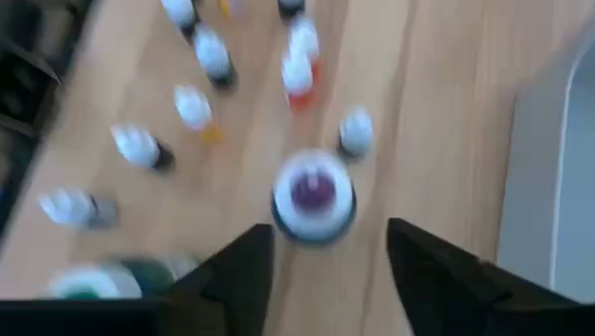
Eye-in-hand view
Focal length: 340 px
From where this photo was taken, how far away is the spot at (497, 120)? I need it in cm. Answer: 22 cm.
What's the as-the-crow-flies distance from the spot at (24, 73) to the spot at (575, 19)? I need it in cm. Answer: 36 cm.
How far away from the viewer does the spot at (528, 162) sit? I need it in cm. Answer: 18 cm.
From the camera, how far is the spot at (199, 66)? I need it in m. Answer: 0.24 m.
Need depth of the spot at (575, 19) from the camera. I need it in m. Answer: 0.23 m.
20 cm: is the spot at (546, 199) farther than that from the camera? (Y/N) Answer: N.
